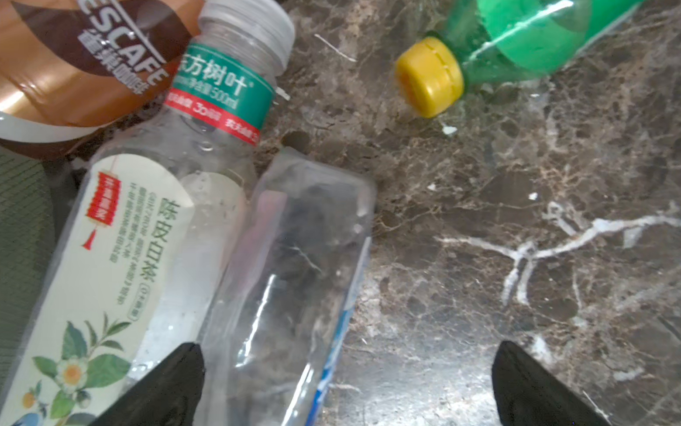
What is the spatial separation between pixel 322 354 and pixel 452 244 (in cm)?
8.9

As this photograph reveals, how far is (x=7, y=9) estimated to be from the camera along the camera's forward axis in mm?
110

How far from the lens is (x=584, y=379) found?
6.28 inches

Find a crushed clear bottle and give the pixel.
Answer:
[289,271]

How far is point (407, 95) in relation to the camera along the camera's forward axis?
0.137 metres

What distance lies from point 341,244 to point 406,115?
8.7cm

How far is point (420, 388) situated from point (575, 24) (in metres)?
0.174

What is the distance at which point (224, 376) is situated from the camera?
11.5cm

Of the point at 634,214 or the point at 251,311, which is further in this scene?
the point at 634,214

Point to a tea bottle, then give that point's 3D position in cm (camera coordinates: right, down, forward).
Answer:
[121,250], at (-8.2, 1.3, 11.2)

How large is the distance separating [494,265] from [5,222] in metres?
0.237

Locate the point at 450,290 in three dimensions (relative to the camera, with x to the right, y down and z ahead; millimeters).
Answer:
(61, 39, 163)

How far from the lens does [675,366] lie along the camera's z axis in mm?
156

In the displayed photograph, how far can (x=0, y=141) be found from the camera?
4.84 inches

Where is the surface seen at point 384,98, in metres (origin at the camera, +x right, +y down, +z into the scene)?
(0.025, -0.060, 0.161)

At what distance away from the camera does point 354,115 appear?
0.534ft

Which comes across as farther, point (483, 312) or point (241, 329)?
point (483, 312)

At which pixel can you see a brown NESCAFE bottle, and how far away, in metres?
(44, 59), 0.114 metres

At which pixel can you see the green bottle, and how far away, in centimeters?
(533, 22), 11.0 centimeters

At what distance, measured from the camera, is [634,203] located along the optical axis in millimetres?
155

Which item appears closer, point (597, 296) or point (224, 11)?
point (224, 11)
